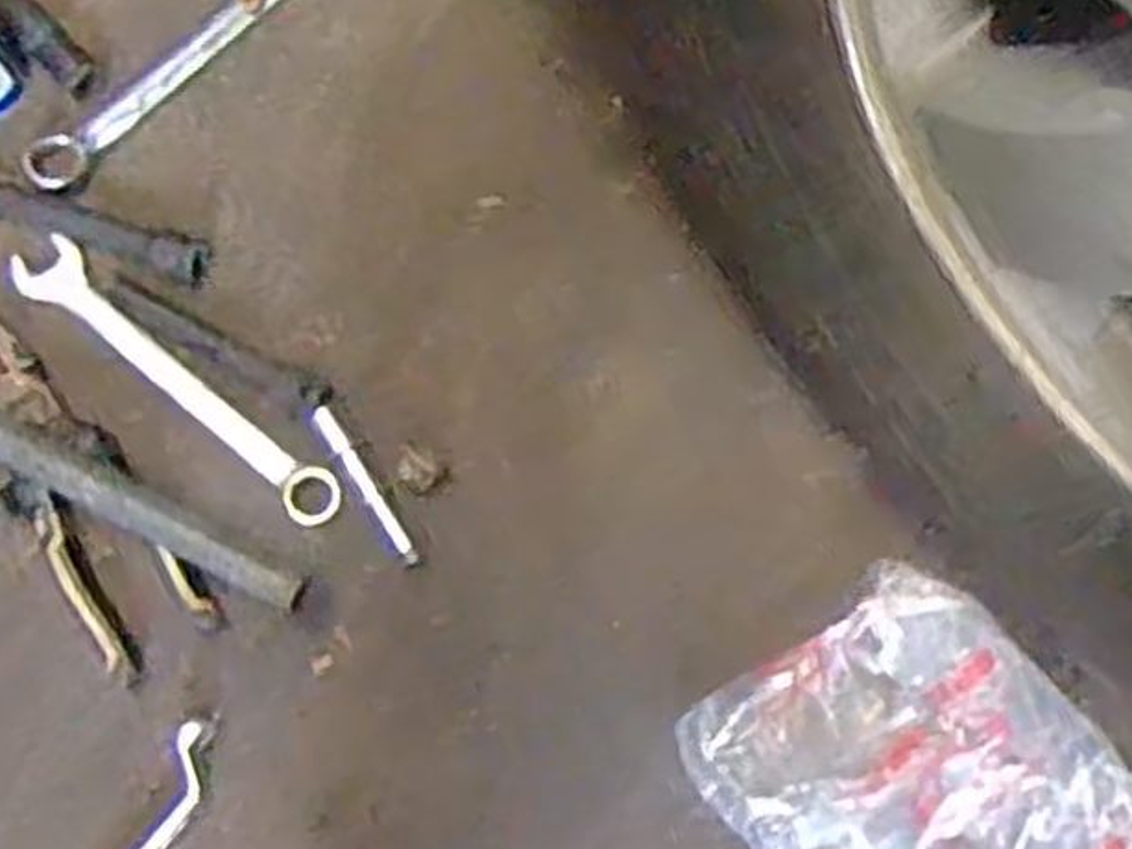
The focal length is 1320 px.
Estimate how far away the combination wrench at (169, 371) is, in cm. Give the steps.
Edges: (19, 255), (335, 517)
Physical size across the line of sight ≈ 21.1 cm
Size in the image = √((335 − 19)² + (517 − 255)²) = 410 px
Depth = focal length × physical size ÷ size in the image = 1320 × 21.1 ÷ 410 = 67.9 cm
